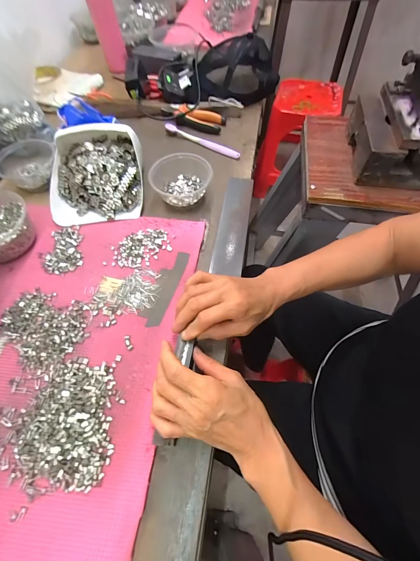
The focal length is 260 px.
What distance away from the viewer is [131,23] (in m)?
0.77

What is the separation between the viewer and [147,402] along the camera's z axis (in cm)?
32.1

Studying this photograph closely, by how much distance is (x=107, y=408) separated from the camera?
1.041 feet

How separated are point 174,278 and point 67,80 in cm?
64.6

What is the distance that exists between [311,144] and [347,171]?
0.12 meters

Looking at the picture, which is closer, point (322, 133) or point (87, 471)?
point (87, 471)

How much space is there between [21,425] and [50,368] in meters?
0.06

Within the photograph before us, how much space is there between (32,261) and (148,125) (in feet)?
1.32

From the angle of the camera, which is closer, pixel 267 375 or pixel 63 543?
pixel 63 543

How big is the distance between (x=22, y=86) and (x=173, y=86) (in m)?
0.31

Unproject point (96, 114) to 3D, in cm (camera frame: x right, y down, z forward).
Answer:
(-22.4, -33.0, 51.4)

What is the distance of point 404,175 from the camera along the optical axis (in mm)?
490

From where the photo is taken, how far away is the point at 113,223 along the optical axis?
0.45 metres

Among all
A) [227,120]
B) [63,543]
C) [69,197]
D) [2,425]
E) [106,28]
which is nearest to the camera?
[63,543]

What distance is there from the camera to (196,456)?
30.3 cm

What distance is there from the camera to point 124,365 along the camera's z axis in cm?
34.0

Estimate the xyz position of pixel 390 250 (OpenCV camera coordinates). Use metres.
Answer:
(0.242, -0.041, 0.346)

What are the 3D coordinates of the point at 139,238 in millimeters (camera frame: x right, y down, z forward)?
(-114, -70, 427)

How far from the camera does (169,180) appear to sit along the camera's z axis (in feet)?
1.63

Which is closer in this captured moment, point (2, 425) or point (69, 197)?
point (2, 425)

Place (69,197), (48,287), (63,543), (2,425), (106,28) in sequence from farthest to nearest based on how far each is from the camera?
1. (106,28)
2. (69,197)
3. (48,287)
4. (2,425)
5. (63,543)

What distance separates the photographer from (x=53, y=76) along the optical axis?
2.148ft

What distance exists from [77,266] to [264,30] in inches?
43.59
